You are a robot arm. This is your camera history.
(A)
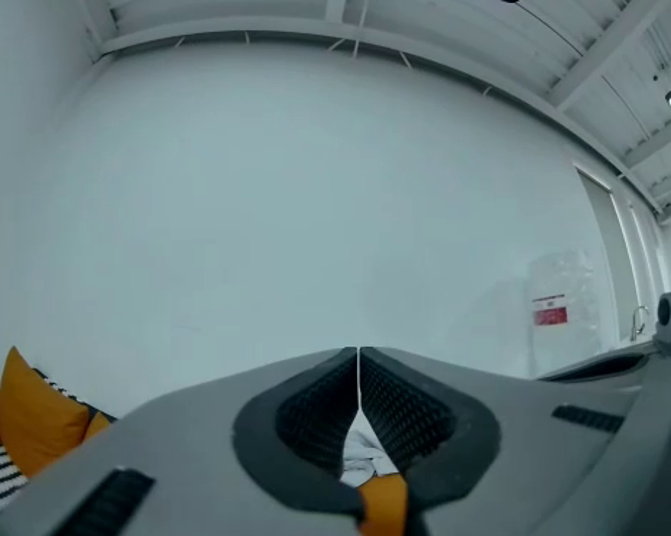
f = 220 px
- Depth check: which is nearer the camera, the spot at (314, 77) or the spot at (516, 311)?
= spot at (516, 311)
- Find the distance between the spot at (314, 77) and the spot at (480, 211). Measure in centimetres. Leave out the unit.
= 108.8
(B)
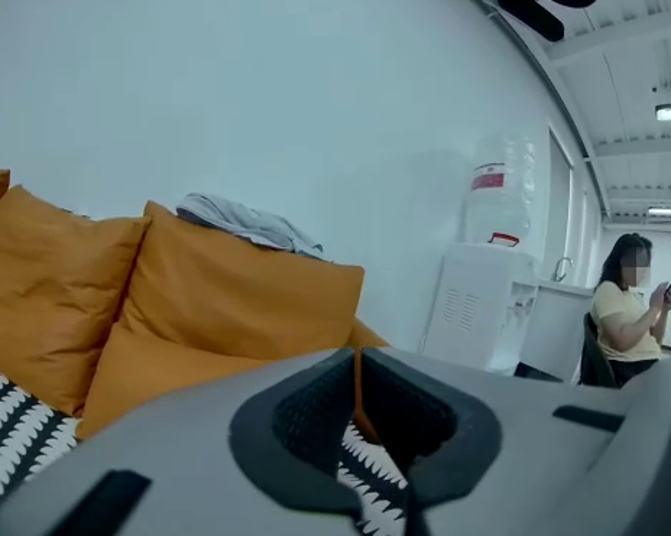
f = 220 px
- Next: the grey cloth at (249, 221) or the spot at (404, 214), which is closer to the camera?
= grey cloth at (249, 221)
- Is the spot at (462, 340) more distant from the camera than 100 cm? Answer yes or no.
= No
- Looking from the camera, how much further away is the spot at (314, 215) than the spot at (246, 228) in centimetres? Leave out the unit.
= 15.5
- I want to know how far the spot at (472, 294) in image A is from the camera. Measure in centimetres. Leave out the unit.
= 70.8
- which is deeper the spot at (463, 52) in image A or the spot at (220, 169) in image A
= spot at (463, 52) in image A
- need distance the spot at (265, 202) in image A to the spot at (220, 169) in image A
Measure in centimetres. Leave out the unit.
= 23.9
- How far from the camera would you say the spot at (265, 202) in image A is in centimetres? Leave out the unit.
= 71.2
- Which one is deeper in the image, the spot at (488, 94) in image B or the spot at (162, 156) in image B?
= spot at (488, 94) in image B
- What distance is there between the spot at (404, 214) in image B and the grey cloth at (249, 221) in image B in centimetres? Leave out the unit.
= 50.7
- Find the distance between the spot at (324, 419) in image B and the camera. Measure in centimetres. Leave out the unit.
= 8.0
